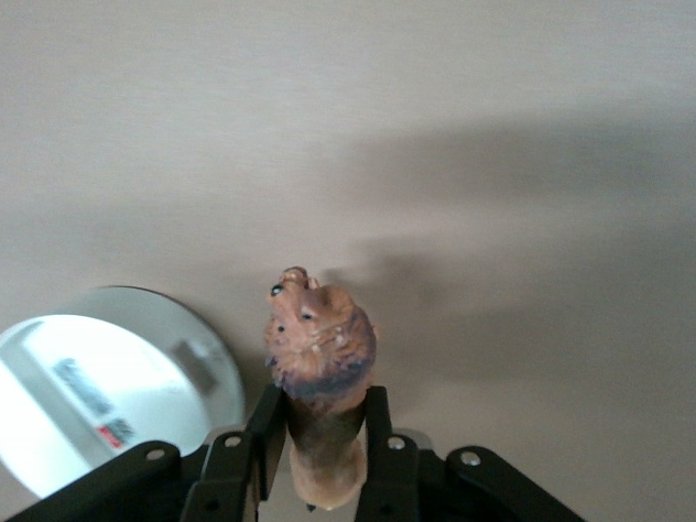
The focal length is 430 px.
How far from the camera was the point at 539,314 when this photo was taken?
19.2 cm

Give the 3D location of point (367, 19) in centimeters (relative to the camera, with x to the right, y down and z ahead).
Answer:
(0.8, -9.6, 16.9)

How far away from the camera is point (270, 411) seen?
0.457 feet

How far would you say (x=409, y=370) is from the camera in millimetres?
208

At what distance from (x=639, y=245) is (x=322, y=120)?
144mm

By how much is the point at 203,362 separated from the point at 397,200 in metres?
0.117

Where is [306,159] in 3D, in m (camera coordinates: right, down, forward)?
(-0.018, -0.044, 0.187)

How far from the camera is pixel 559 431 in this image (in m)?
0.206

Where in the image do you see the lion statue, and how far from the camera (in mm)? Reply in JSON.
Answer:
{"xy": [322, 344], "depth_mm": 117}

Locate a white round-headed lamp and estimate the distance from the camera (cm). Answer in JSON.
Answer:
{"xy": [96, 382], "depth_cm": 20.0}

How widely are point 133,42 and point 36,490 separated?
218 millimetres

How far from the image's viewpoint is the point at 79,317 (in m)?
0.184

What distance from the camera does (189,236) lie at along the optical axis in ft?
0.669

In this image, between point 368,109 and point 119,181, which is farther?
point 119,181

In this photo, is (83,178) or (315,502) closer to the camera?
(315,502)

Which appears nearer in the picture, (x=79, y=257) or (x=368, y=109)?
(x=368, y=109)

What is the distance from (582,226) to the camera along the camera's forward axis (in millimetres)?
179

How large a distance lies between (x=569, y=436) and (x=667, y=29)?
0.179 metres

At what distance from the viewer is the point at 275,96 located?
0.595ft
